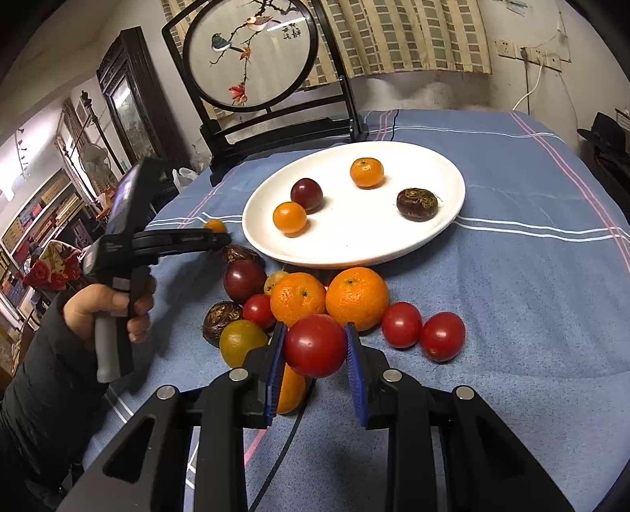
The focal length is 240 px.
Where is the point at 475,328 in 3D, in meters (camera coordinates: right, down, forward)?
(0.113, 0.050, 0.139)

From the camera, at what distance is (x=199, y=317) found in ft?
0.755

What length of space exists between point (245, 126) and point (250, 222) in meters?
0.334

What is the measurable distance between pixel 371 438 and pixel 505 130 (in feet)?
1.860

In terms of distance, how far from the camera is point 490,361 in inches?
4.68

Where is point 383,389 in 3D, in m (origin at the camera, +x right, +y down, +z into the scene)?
(0.023, 0.044, 0.071)

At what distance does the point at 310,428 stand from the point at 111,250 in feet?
0.654

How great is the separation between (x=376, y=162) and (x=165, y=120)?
5.324 ft

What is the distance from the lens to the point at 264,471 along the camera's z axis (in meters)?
0.109

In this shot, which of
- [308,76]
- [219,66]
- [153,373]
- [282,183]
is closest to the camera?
[153,373]

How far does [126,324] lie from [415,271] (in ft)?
0.877

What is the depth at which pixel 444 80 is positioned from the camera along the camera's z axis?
0.727 m

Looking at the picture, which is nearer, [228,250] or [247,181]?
[228,250]

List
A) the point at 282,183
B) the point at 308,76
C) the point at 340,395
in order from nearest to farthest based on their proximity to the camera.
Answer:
the point at 340,395 < the point at 282,183 < the point at 308,76

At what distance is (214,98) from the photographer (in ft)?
1.412

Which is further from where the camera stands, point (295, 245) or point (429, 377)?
point (295, 245)

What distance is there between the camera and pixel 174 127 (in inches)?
51.16

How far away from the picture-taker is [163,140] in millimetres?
1236

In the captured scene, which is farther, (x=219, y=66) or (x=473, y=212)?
(x=219, y=66)

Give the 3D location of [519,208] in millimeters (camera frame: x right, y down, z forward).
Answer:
(230, -57, 200)

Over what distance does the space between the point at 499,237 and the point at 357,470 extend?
22.7 centimetres

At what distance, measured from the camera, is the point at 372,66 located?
782 mm

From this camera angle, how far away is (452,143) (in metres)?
0.348
